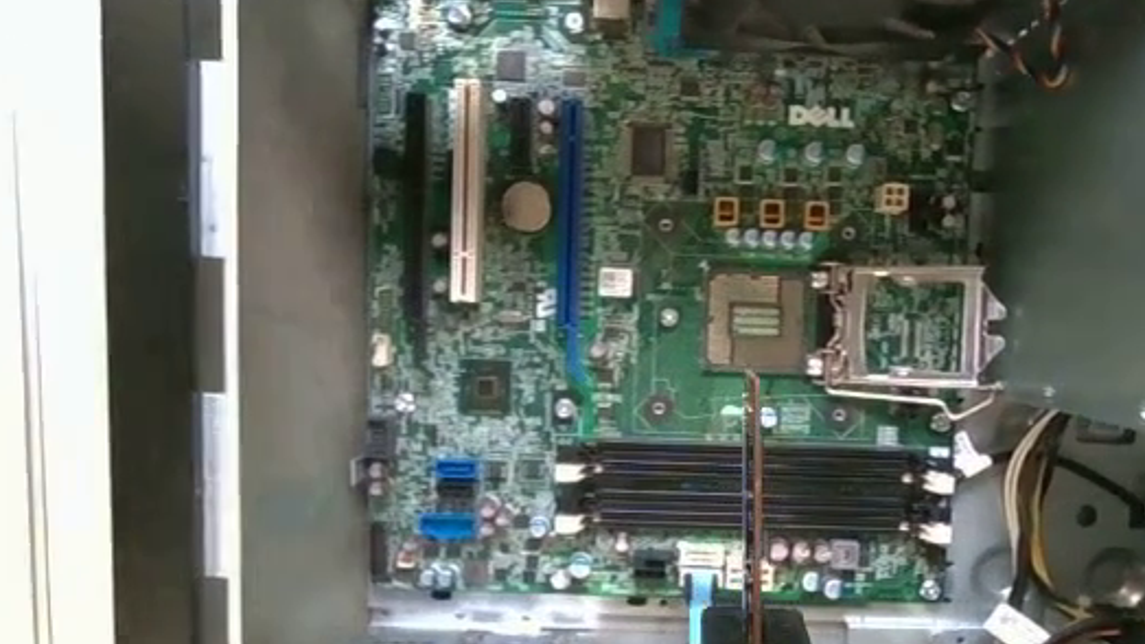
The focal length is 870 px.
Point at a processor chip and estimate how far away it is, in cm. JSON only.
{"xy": [756, 329], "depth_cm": 35.9}
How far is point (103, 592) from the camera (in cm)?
20.4
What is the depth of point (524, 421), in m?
0.361
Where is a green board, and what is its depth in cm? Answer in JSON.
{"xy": [692, 301], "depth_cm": 35.8}
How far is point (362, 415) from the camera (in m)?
0.355
